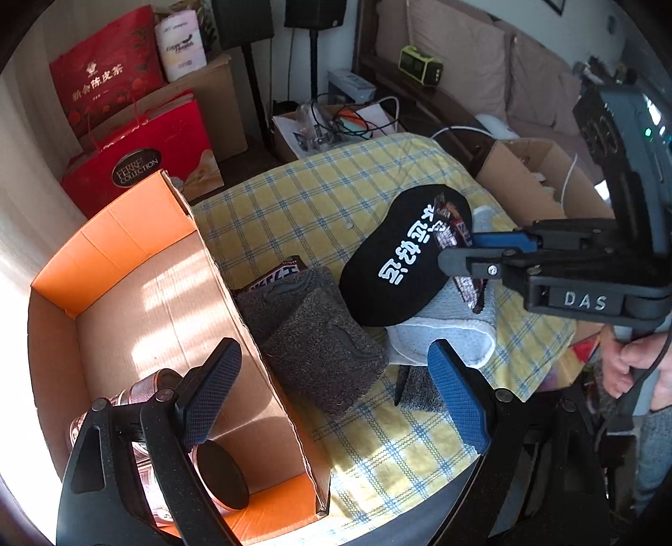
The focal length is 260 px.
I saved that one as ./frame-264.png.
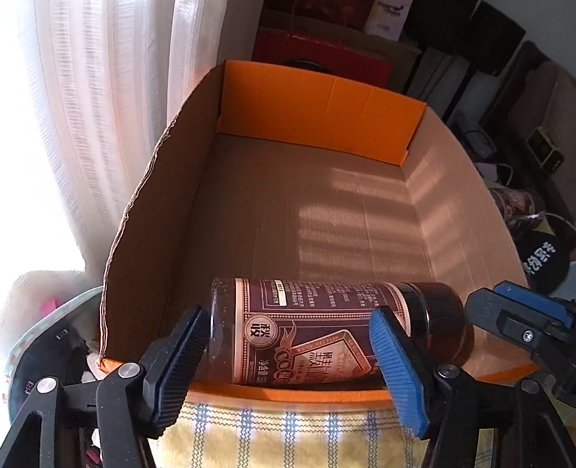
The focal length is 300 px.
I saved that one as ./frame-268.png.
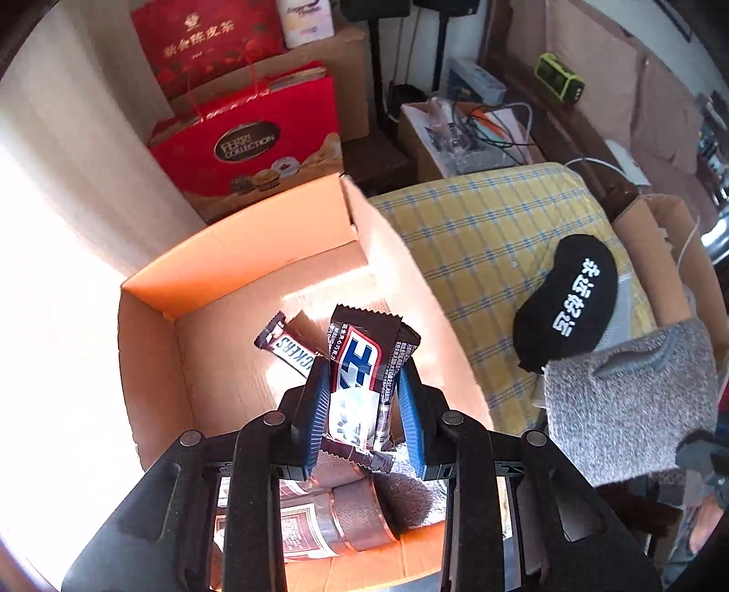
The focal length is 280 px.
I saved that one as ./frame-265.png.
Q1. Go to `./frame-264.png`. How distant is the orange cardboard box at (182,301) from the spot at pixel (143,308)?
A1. 5.5 centimetres

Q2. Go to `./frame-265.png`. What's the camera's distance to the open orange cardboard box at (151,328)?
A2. 22.5 centimetres

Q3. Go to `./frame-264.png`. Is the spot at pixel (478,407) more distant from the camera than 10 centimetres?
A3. no

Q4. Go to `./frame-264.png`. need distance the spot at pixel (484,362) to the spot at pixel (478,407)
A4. 12.4 centimetres

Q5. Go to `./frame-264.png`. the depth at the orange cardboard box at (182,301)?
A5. 23.3 centimetres

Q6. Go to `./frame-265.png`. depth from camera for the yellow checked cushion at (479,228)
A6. 29.7 centimetres

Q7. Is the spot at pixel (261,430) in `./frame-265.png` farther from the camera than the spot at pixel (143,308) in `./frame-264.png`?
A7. no

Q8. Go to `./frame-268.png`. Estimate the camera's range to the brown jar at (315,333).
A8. 14.3 centimetres

